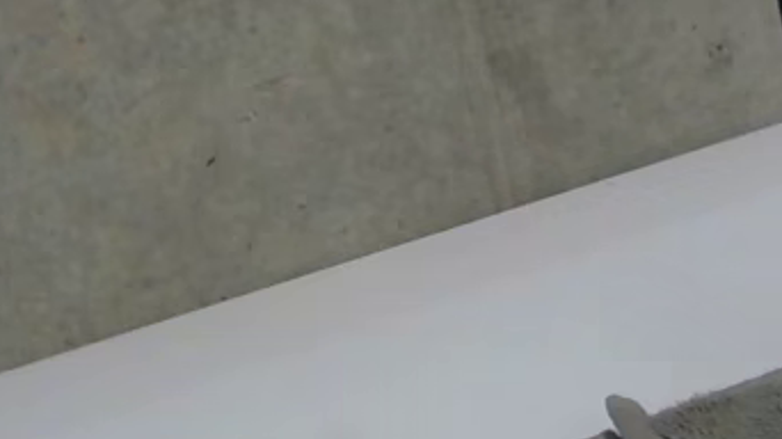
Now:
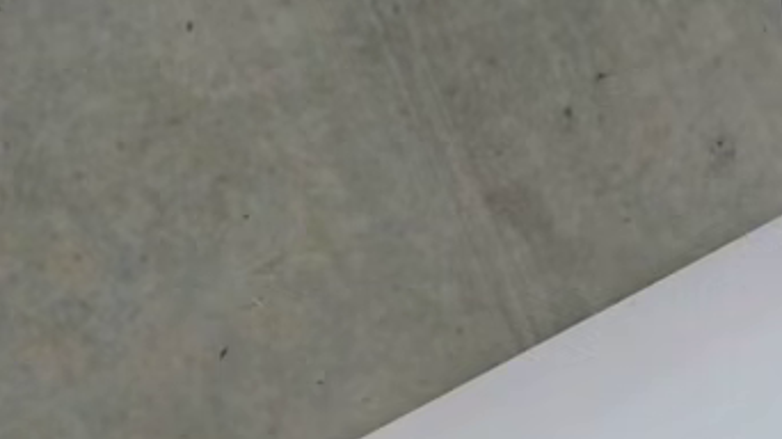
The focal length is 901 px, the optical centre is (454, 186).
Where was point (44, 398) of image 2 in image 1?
[29, 173]
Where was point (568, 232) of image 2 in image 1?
[561, 105]
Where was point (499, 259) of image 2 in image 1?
[492, 119]
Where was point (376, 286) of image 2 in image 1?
[369, 123]
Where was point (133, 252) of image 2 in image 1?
[137, 45]
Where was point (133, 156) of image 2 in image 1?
out of view
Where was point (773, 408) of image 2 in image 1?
[748, 260]
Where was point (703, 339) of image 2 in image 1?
[681, 210]
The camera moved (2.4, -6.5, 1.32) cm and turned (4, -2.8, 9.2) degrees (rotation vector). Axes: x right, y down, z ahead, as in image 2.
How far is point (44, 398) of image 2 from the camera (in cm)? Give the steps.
In image 1: (29, 173)
Lens distortion: small
Corrected for the turn = (29, 173) rotated by (-4, 2.8, -9.2) degrees = (88, 299)
Disparity in y = 299 - 398 = -99 px
Pixels from centre = 299 - 186 = 113 px
Depth = (focal length * move down - pixels from centre * move ahead) / disparity = (901 * (-6.5) - 113 * 1.32) / (-99) = (-5856.5 - 149.16) / (-99) = -6005.66 / (-99) = 60.7 cm
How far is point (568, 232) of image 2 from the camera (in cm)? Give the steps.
In image 1: (561, 105)
Lens distortion: small
Corrected for the turn = (561, 105) rotated by (-4, 2.8, -9.2) degrees = (596, 148)
Disparity in y = 148 - 232 = -84 px
Pixels from centre = 148 - 186 = -38 px
Depth = (focal length * move down - pixels from centre * move ahead) / disparity = (901 * (-6.5) - (-38) * 1.32) / (-84) = (-5856.5 - (-50.16)) / (-84) = -5806.34 / (-84) = 69.1 cm
